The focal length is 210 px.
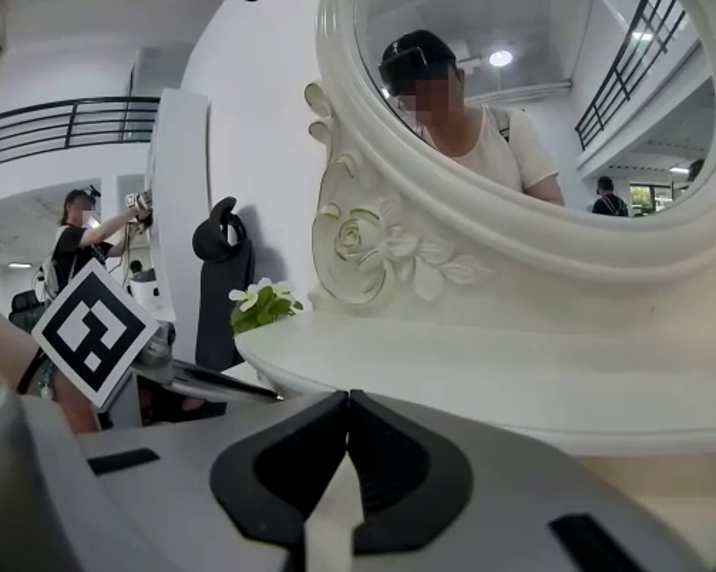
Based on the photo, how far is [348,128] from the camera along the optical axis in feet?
0.696

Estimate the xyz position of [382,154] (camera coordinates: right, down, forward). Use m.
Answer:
(0.025, -0.132, 0.195)

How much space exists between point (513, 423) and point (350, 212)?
0.769 feet

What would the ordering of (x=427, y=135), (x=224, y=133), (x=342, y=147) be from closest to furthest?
(x=427, y=135) → (x=342, y=147) → (x=224, y=133)

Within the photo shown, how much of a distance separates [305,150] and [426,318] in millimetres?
401

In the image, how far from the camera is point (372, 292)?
0.250 metres

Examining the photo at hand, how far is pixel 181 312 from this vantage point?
791 mm

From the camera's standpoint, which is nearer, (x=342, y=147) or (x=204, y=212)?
(x=342, y=147)

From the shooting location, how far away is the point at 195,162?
81.1 centimetres

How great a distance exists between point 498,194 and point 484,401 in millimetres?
148

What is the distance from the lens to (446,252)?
0.194 meters

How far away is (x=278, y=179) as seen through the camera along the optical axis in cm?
47.6

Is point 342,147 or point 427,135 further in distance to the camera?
point 342,147

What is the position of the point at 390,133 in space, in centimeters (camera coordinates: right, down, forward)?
(3.3, -15.0, 18.4)

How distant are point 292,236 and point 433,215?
1.193 feet

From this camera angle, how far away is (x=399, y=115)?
0.608ft

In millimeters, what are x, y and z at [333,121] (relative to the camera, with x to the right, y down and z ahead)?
(-29, -205, 229)

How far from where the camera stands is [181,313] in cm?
79.1

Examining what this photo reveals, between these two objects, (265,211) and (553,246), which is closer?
(553,246)

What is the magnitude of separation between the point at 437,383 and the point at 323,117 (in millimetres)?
315

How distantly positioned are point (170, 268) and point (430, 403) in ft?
3.562

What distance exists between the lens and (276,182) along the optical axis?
0.484 metres

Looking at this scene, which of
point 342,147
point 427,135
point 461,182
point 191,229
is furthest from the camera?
point 191,229
